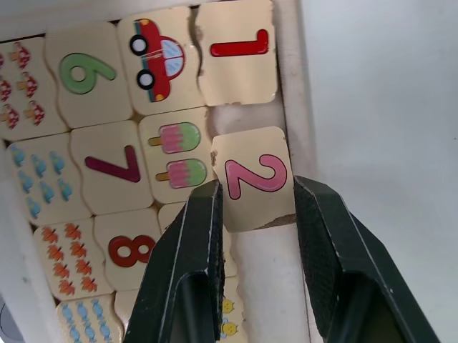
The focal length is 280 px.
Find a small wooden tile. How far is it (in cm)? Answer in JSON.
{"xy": [107, 153], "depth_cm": 11.0}
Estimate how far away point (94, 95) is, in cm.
10.6
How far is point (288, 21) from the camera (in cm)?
10.0
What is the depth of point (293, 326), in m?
0.130
